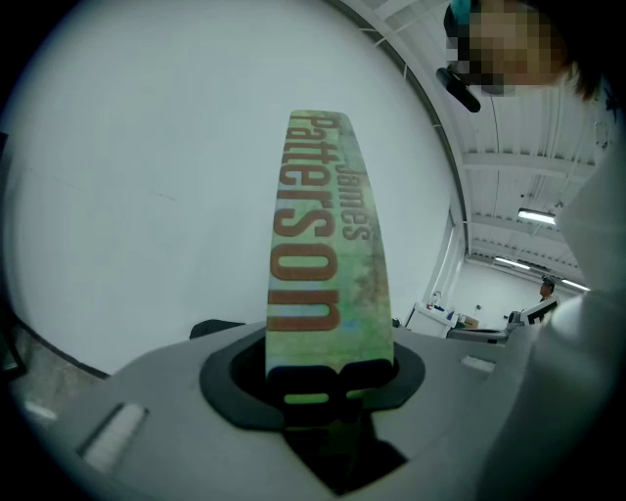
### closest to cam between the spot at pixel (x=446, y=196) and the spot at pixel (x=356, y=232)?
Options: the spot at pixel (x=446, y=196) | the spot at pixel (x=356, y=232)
the spot at pixel (x=356, y=232)

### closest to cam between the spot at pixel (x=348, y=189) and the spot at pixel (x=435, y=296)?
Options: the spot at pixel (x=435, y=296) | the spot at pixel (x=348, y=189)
the spot at pixel (x=348, y=189)

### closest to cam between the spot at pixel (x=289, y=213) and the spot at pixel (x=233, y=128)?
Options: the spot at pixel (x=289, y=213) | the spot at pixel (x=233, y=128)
the spot at pixel (x=289, y=213)

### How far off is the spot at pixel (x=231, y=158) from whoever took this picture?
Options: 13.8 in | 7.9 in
13.8 in

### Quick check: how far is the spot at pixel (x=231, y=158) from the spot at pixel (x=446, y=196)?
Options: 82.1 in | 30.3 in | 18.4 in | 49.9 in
82.1 in

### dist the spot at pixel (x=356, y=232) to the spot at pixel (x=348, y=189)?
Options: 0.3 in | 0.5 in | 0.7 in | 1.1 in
1.1 in

